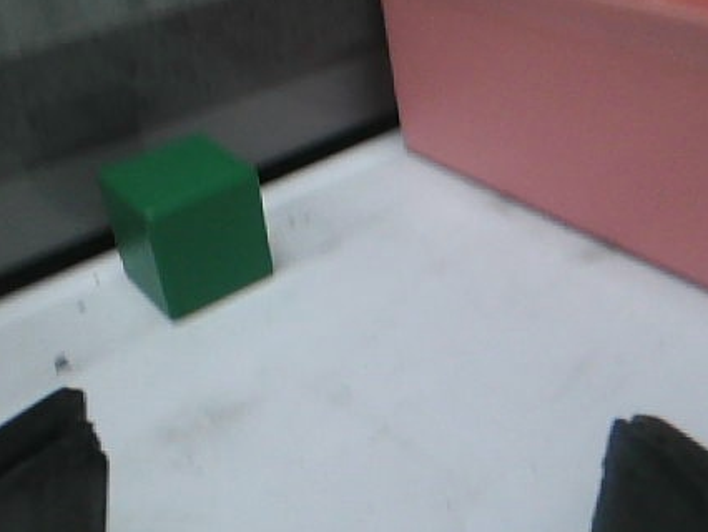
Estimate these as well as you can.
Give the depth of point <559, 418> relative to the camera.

Estimated at 26.5 cm.

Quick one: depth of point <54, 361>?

31.3 cm, roughly.

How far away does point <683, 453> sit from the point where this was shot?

Looks like 9.3 cm.

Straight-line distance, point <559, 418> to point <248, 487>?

roughly 10.2 cm

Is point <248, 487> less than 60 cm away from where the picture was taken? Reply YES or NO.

YES

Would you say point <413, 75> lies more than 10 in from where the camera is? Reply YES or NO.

YES

